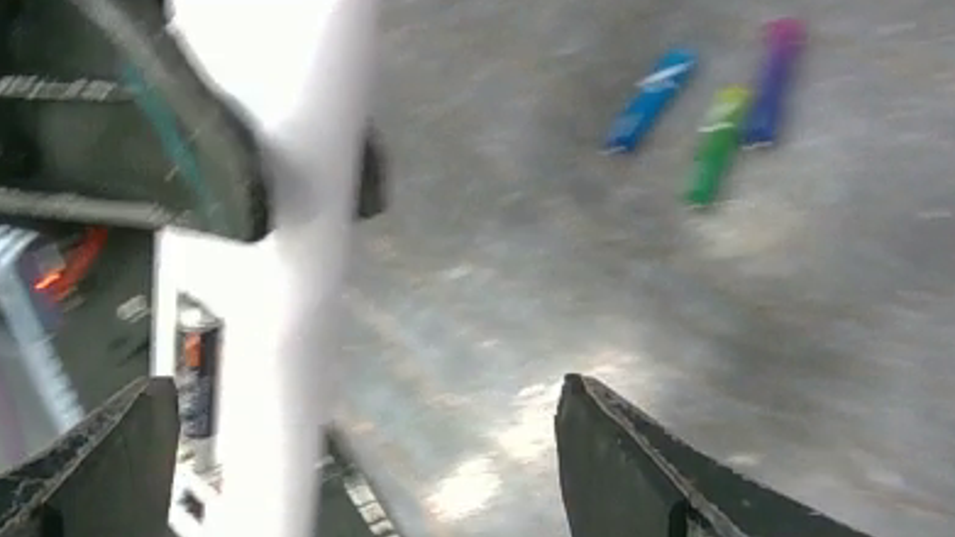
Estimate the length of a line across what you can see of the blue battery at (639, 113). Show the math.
Physical size ≈ 4.4 cm
Edge pixels: (608, 153), (688, 51)
Size in pixels = √((688 - 608)² + (153 - 51)²) = 130 px
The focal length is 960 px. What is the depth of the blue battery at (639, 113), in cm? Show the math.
Depth = focal length · physical size / size in pixels = 960 · 4.4 / 130 = 32.5 cm
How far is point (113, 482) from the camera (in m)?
0.115
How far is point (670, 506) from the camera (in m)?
0.095
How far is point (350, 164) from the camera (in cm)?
17.1
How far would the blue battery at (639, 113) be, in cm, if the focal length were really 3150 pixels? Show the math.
Depth = focal length · physical size / size in pixels = 3150 · 4.4 / 130 = 106.6 cm
